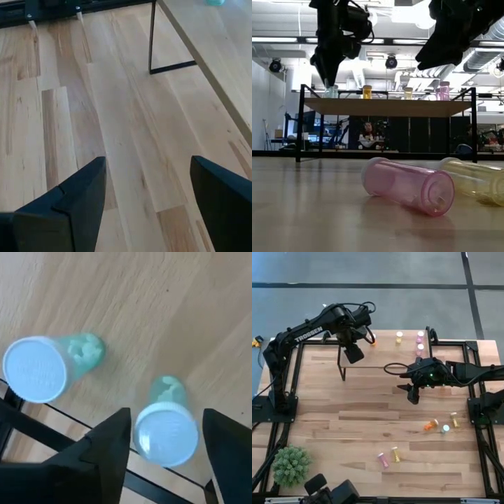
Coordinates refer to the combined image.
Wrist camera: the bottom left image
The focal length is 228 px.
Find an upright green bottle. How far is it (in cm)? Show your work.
Pixel: (166, 430)
Endpoints: (133, 432), (191, 414)
Apparent size = sqrt((191 - 133)**2 + (432 - 414)**2) = 61 px
Real size ~ 2.5 cm
Distance from the camera = focal length * real size / apparent size = 228 * 2.5 / 61 = 9.3 cm
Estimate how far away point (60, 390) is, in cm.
8.8
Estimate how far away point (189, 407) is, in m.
0.148
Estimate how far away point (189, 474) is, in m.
0.172
